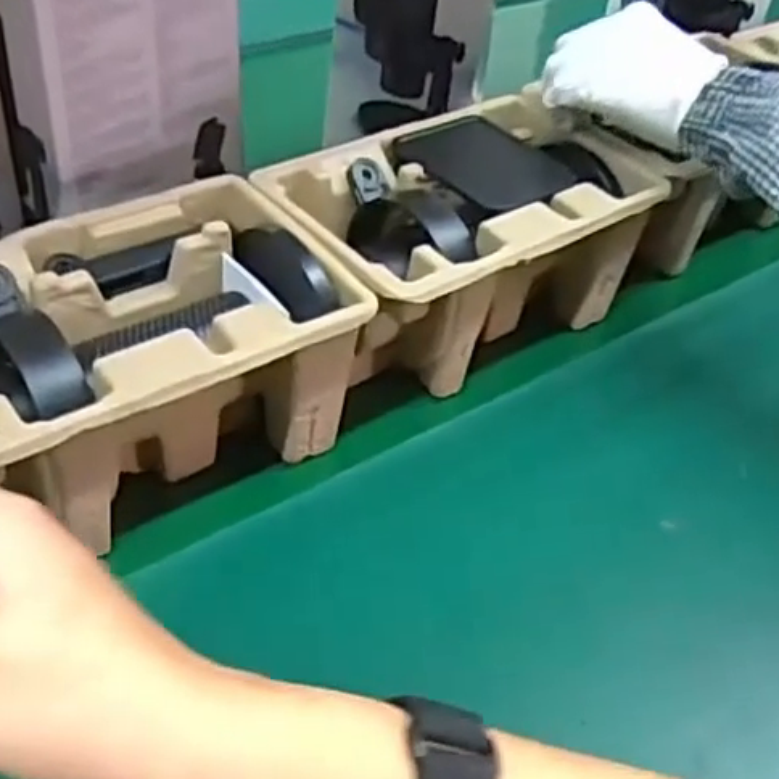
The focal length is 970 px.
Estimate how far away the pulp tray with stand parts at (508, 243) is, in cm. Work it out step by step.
Edges: (358, 344), (672, 186)
Physical size ≈ 22.4 cm
Size in the image = sqrt((672 - 358)^2 + (344 - 186)^2) = 352 px
Depth = focal length * physical size / size in the image = 970 * 22.4 / 352 = 61.7 cm
